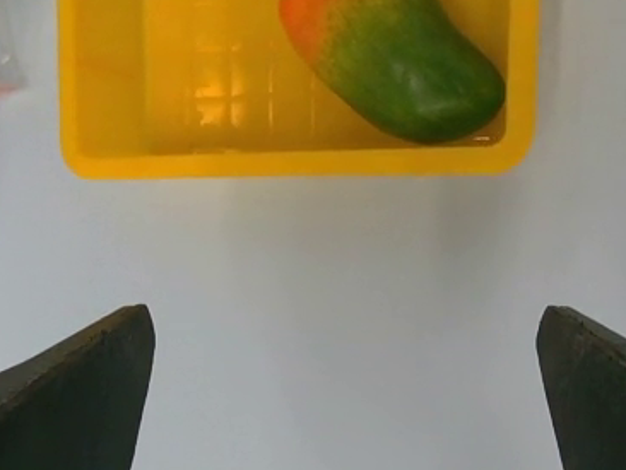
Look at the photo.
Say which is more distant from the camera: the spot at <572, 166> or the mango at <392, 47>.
The spot at <572, 166>
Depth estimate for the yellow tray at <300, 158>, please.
Approximately 31.8 centimetres
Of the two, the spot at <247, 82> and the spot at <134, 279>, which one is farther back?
The spot at <134, 279>
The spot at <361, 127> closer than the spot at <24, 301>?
Yes
